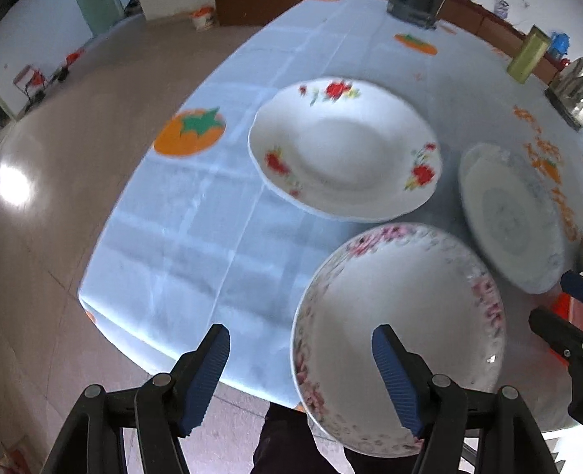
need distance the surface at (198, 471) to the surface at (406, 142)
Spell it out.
one hundred thirty-six centimetres
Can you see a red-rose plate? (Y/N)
Y
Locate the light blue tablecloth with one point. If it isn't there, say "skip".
(197, 224)
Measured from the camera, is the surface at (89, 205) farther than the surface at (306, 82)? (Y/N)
Y
